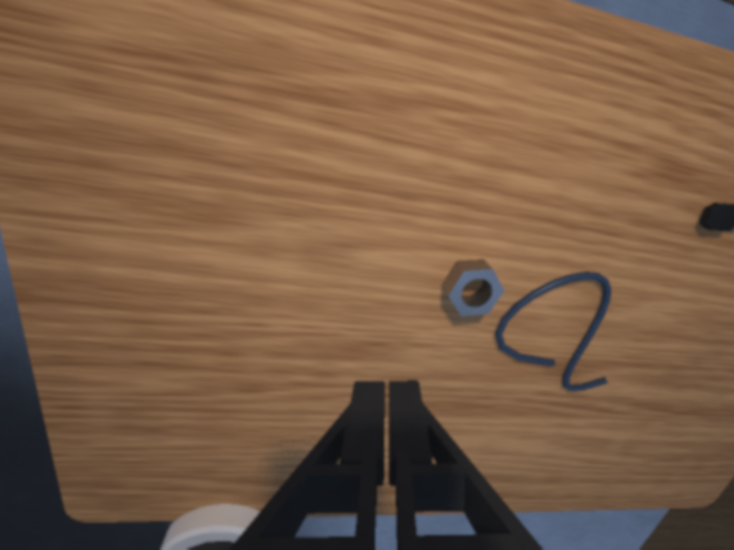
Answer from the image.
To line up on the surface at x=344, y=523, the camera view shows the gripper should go down.
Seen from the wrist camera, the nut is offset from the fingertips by 6.1 cm to the right.
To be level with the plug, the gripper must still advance 13.1 cm.
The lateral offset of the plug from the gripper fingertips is 22.6 cm to the right.
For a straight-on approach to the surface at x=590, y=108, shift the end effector 11.8 cm to the right and 11.4 cm up.
